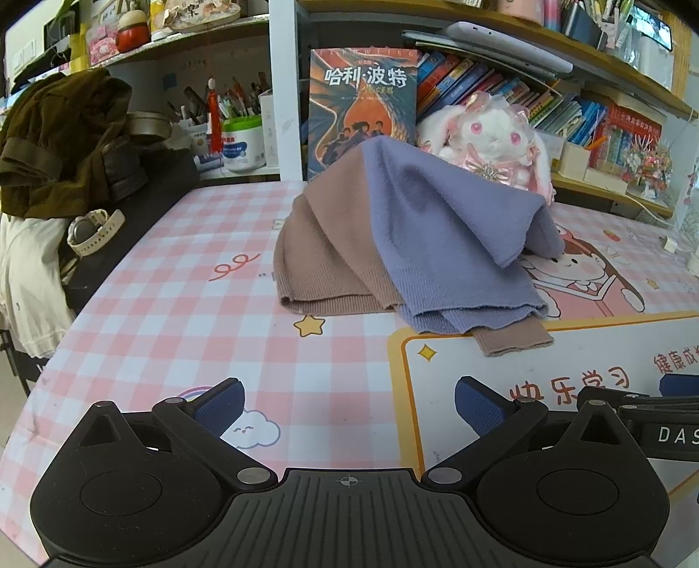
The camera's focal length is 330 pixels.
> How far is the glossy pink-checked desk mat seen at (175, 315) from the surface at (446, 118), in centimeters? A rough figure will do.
It's about 45 centimeters.
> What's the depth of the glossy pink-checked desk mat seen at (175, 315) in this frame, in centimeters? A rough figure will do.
Its depth is about 27 centimeters.
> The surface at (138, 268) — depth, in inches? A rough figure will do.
The depth is 13 inches.
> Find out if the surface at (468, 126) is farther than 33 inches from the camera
no
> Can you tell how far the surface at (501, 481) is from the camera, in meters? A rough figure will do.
0.05 meters, roughly.
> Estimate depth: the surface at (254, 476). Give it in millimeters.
Approximately 60 millimeters.
